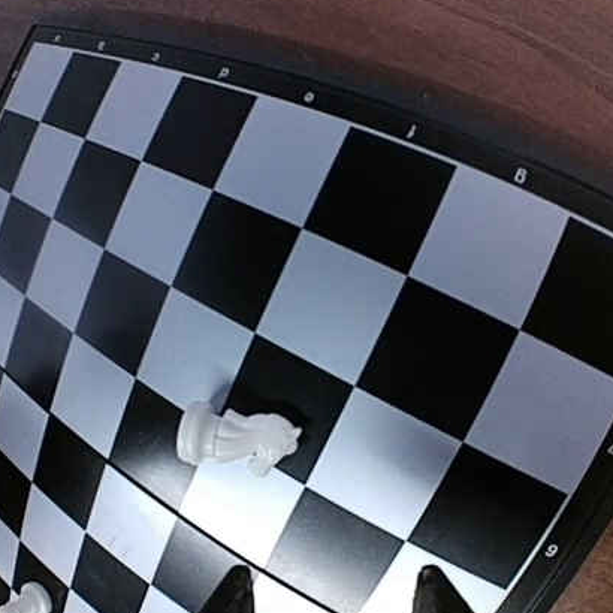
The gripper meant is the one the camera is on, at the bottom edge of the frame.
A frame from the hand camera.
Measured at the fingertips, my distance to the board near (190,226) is 10.8 centimetres.
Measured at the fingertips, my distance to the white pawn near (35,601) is 15.1 centimetres.
